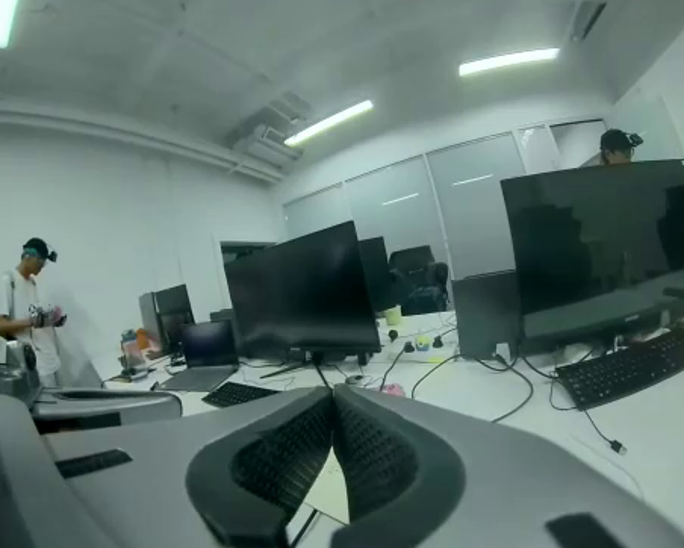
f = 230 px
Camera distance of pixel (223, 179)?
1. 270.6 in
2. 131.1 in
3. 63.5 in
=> 2
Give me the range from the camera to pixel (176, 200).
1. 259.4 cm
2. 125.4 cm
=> 1
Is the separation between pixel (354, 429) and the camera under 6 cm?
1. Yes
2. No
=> 2
